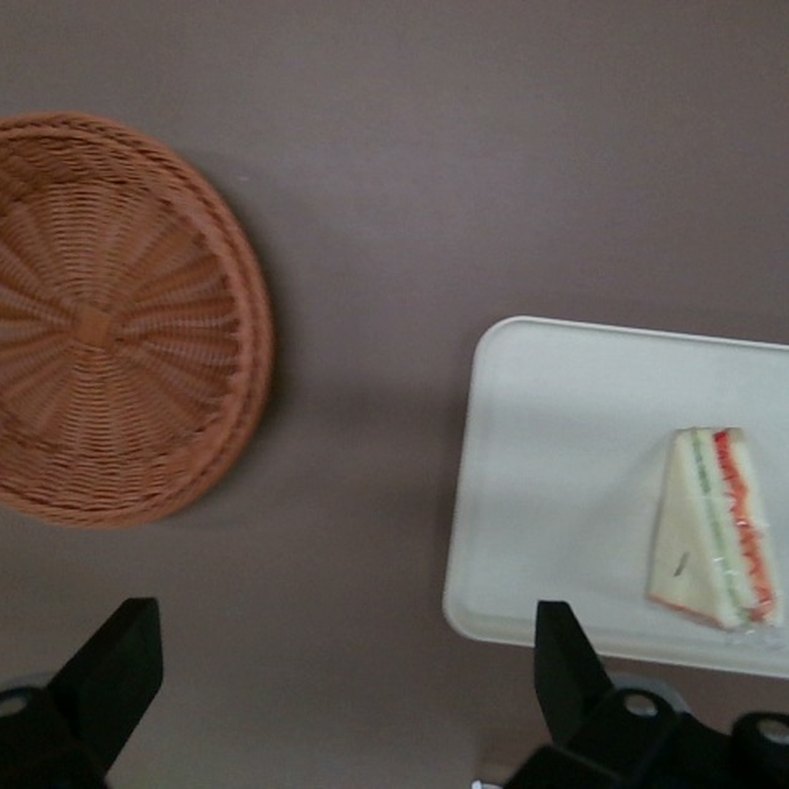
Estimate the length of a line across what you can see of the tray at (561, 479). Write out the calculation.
Real size: about 26.8 cm
Opposite edges: (678, 665), (713, 340)
Apparent size = sqrt((713 - 678)^2 + (665 - 340)^2) = 327 px
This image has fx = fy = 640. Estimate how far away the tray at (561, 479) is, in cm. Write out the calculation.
Distance from the camera = focal length * real size / apparent size = 640 * 26.8 / 327 = 52.5 cm
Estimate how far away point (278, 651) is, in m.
0.55
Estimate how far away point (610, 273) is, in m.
0.47
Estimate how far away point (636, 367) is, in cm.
47.8
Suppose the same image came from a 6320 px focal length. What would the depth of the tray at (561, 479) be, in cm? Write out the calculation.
Distance from the camera = focal length * real size / apparent size = 6320 * 26.8 / 327 = 518.0 cm
